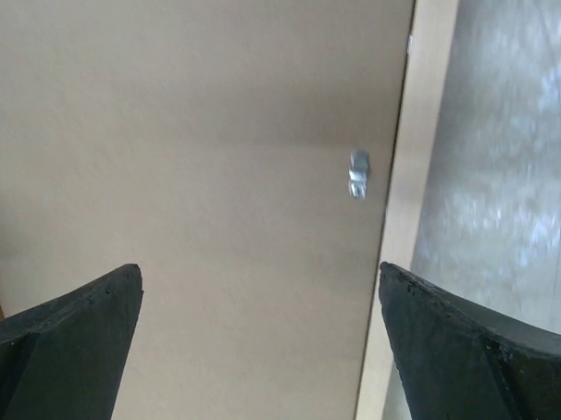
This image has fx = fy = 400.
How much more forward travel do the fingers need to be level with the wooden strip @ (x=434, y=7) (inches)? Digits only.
3.5
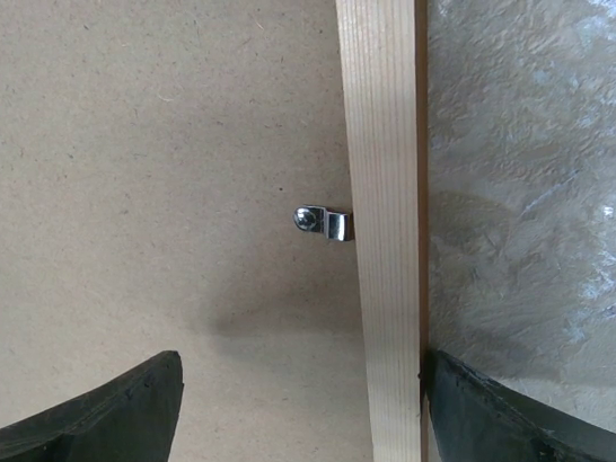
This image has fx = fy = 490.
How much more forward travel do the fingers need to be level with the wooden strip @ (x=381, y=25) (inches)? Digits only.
1.0
